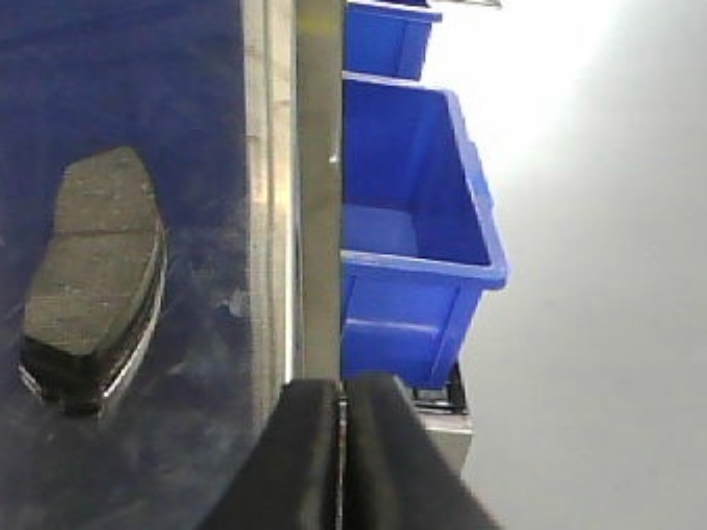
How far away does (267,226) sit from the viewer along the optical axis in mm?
347

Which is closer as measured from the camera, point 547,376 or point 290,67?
point 290,67

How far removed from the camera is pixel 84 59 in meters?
0.437

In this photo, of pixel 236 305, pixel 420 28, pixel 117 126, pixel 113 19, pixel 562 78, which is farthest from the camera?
pixel 562 78

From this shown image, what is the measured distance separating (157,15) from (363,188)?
0.920 metres

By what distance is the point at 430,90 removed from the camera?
4.279 ft

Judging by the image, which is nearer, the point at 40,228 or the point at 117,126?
the point at 40,228

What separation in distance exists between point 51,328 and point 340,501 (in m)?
0.202

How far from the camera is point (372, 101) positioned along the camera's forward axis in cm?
129.7

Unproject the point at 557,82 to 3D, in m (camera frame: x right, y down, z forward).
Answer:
(0.452, -0.404, 2.251)

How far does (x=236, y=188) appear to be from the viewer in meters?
0.364

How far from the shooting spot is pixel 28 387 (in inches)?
11.30

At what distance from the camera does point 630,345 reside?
5.288 ft

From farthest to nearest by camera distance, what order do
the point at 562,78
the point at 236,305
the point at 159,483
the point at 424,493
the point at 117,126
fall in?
the point at 562,78, the point at 117,126, the point at 236,305, the point at 159,483, the point at 424,493

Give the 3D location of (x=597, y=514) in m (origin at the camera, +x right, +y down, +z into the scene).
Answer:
(0.315, 0.321, 1.361)

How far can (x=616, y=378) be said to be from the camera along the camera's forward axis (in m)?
1.554

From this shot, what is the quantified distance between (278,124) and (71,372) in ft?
0.493

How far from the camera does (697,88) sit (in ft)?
7.370

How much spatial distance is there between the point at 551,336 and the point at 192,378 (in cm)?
137.8

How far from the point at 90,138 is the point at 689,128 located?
1.917 m

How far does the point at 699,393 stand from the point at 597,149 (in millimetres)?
656

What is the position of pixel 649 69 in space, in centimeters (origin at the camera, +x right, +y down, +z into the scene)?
(66.9, -44.2, 230.5)

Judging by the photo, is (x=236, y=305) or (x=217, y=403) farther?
(x=236, y=305)
